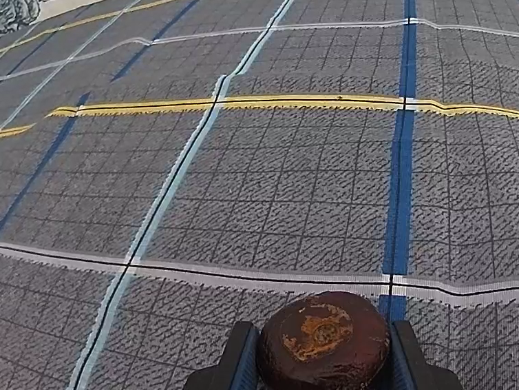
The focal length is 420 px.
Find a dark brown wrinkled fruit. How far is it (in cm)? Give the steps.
Position in the image: (323, 345)
Opposite edges: (270, 318), (374, 378)
Apparent size = sqrt((374 - 270)^2 + (378 - 318)^2) = 120 px
True size: about 3.3 cm
Distance = focal length * true size / apparent size = 420 * 3.3 / 120 = 11.6 cm
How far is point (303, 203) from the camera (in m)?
0.17
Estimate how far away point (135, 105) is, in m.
0.24
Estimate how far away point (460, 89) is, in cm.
21.6
